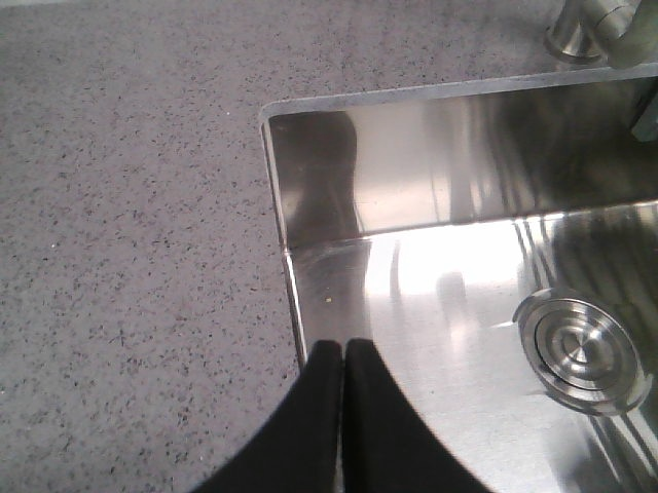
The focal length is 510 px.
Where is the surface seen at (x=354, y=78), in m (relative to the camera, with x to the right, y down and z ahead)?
(0.034, -0.121, 0.424)

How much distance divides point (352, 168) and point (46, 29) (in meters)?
0.300

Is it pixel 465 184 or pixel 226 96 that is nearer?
pixel 226 96

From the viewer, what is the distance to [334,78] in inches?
16.66

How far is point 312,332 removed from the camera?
0.510 metres

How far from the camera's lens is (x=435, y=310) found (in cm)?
52.8

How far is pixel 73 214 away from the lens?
33.5 centimetres

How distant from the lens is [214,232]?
329mm

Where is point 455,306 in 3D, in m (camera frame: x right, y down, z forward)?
(0.151, 0.088, 0.532)

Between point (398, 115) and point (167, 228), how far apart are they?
0.226 metres

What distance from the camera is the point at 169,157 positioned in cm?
36.6

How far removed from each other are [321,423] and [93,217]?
11.62 inches

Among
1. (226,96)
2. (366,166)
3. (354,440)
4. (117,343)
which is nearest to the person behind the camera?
(354,440)

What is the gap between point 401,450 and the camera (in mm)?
71

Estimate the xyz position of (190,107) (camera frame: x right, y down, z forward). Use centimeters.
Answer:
(-9.6, -9.1, 39.8)

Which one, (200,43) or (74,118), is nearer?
(74,118)

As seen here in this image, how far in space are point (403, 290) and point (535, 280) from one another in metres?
0.148

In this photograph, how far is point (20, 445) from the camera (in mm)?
251

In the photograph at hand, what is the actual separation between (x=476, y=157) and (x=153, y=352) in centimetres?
37.3

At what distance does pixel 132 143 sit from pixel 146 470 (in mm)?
226

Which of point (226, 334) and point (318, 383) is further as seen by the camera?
point (226, 334)

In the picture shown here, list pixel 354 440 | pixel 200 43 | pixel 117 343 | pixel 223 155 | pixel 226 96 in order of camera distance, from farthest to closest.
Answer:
pixel 200 43, pixel 226 96, pixel 223 155, pixel 117 343, pixel 354 440

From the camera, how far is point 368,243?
56.6 cm
